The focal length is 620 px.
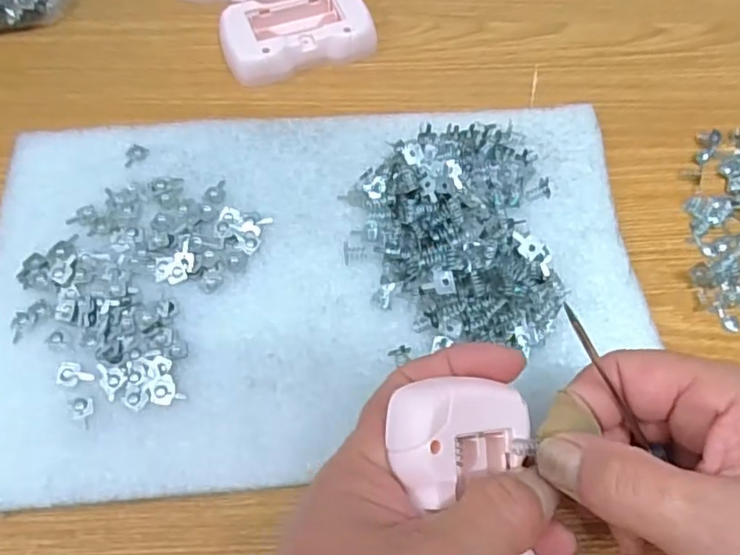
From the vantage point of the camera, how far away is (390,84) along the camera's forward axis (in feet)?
1.18

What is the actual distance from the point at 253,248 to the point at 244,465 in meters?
0.10

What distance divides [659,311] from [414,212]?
12.9 centimetres

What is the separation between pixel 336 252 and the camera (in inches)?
11.71

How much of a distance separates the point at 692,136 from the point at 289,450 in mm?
279

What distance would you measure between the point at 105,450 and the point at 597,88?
1.052 feet

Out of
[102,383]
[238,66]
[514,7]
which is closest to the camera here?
[102,383]

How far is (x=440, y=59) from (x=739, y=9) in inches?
8.12

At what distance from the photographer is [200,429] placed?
25.9cm

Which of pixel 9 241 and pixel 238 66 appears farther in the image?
pixel 238 66

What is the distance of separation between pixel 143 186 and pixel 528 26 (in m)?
0.25

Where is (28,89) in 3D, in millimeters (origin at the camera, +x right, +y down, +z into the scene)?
(-190, -105, 352)

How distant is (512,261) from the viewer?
280 millimetres

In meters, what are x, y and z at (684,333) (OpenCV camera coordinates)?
(0.150, 0.027, 0.290)

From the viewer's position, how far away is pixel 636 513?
0.17m

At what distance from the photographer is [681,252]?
1.024ft

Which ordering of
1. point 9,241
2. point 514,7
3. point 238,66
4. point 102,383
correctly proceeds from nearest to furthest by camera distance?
1. point 102,383
2. point 9,241
3. point 238,66
4. point 514,7

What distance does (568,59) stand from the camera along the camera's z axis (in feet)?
1.22

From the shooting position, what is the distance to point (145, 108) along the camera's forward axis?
13.53 inches

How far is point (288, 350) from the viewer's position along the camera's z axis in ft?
0.90

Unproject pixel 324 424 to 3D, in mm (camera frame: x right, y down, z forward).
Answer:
(-19, 61, 257)

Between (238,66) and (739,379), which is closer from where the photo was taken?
(739,379)

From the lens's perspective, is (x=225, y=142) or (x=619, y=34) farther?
(x=619, y=34)
